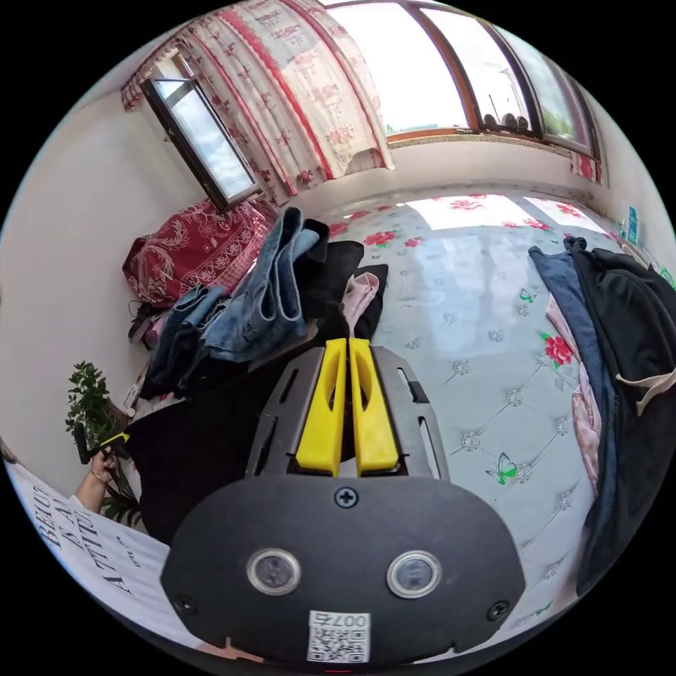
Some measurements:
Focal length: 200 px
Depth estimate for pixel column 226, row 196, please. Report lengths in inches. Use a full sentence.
In camera coordinates, pixel column 226, row 196 has a depth of 36.0 in.
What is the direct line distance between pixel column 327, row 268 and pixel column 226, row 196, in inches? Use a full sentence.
Measured in 3D, the distance from pixel column 327, row 268 to pixel column 226, row 196 is 47.0 in.
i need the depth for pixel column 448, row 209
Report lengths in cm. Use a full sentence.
Pixel column 448, row 209 is at a depth of 73.8 cm.
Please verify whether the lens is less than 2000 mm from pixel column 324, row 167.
yes
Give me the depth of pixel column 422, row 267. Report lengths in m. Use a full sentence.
The camera sees pixel column 422, row 267 at a depth of 0.548 m.
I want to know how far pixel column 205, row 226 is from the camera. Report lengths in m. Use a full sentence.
Pixel column 205, row 226 has a depth from the camera of 0.903 m.
